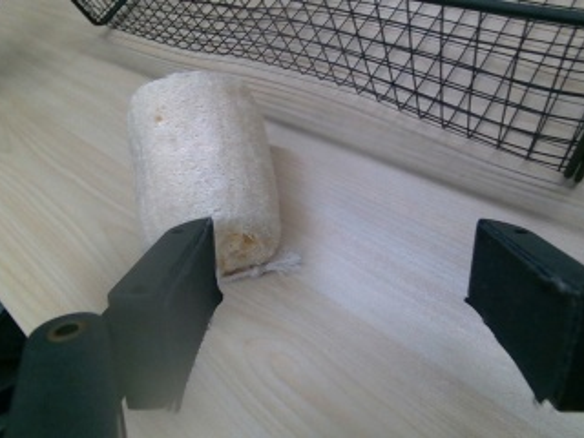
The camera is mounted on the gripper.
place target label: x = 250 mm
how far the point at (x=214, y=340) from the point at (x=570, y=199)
About 16.6 cm apart.
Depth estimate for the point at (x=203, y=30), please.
Somewhere near 29.3 cm.
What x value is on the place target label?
250 mm
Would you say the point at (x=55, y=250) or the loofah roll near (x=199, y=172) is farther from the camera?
The point at (x=55, y=250) is deeper.
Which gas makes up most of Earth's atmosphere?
Nitrogen
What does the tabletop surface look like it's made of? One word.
Wood
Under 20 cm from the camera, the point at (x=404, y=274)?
Yep.
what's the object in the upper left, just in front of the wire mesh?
A cylindrical loofah
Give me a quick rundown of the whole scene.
A cream-coloured loofah with a short white cord lies on a pale wood-grain surface. A dark wire mesh basket or rack sits behind it along the top of the frame. Two dark gripper fingers reach in from the left and right.
